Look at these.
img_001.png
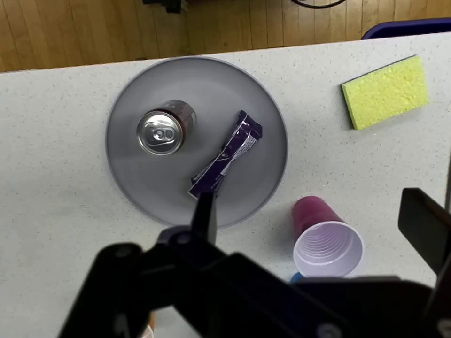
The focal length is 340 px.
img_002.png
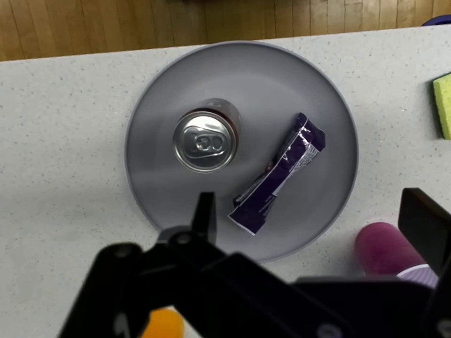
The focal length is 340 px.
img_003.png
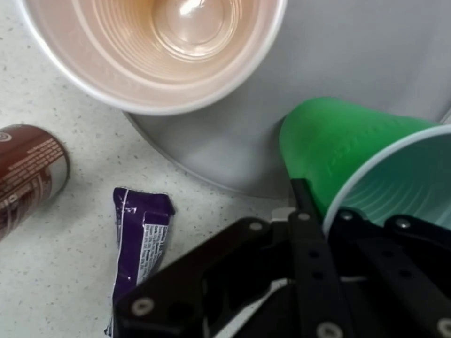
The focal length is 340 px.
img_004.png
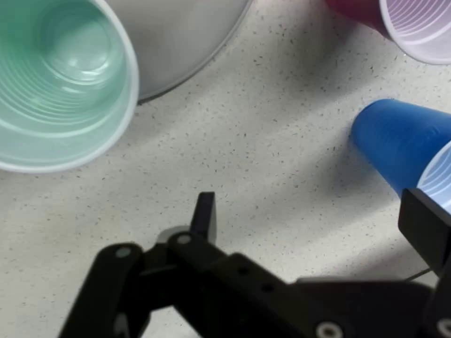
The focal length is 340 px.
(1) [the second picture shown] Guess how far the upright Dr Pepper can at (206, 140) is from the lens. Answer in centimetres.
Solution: Its depth is about 29.1 centimetres.
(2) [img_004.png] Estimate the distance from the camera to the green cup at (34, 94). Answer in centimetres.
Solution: About 21.8 centimetres from the camera.
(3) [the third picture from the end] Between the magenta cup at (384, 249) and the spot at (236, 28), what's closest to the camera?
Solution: The magenta cup at (384, 249) is nearer the lens.
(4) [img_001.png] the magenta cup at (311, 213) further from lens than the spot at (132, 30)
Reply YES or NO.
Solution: NO
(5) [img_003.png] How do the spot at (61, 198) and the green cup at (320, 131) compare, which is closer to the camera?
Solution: The green cup at (320, 131), I think.
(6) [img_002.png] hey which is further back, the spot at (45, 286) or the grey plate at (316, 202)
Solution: The spot at (45, 286) sits farther back.
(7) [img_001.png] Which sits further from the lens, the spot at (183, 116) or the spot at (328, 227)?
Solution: The spot at (328, 227) is the farther one.
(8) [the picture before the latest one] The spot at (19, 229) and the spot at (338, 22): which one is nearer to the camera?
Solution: Closer: the spot at (338, 22)
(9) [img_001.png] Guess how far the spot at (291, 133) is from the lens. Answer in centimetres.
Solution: About 50.5 centimetres from the camera.
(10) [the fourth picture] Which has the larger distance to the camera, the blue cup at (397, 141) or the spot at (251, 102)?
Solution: I think the spot at (251, 102).
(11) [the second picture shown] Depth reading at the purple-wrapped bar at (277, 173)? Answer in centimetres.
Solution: The depth is 37.1 centimetres.
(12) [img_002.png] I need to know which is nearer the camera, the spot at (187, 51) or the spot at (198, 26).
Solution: The spot at (187, 51) is closest.
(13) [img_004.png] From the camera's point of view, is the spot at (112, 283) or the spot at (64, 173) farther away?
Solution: The spot at (64, 173) is further away.
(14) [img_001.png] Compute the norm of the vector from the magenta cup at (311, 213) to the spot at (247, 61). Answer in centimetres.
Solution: Straight line: 22.8 centimetres.
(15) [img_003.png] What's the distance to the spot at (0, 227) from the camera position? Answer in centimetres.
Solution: 18.2 centimetres, roughly.
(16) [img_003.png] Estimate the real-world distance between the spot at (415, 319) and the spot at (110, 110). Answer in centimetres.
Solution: 23.0 centimetres or so.
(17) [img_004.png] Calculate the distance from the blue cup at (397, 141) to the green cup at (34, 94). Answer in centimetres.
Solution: Around 25.0 centimetres, point to point.
